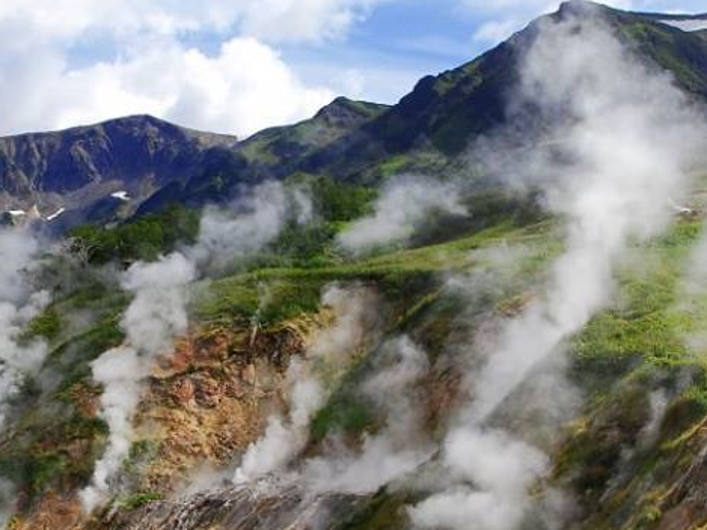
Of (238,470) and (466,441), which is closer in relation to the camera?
(466,441)

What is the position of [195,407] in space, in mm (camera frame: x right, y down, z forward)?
(-10821, 9761, 72337)

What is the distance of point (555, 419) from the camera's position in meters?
50.2

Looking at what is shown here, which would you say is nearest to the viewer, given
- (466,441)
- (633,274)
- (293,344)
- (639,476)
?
(639,476)

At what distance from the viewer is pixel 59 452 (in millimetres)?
68274

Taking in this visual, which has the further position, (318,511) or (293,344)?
(293,344)

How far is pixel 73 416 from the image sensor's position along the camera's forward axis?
7054cm

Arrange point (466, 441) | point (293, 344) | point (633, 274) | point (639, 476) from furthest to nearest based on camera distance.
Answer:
point (293, 344) → point (633, 274) → point (466, 441) → point (639, 476)

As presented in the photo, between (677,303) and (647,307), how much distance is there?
1480 millimetres

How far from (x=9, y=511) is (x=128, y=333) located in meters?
16.8

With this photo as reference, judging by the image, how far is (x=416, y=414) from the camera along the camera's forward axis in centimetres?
6425

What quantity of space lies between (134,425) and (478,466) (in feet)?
96.6

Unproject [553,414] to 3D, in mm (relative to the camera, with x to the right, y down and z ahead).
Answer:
(9228, 6999, 50661)

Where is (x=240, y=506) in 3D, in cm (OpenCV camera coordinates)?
(-638, 1364, 5973)

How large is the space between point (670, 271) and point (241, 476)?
91.8 ft

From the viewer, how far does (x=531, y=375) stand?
55.0m

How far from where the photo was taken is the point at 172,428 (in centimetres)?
7038

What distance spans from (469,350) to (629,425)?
20727 millimetres

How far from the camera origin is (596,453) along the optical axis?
44.3m

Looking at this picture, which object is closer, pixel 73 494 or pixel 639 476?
pixel 639 476

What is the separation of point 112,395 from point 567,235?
109 feet

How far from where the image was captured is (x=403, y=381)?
6742cm

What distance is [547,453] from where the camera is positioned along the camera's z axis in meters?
47.3
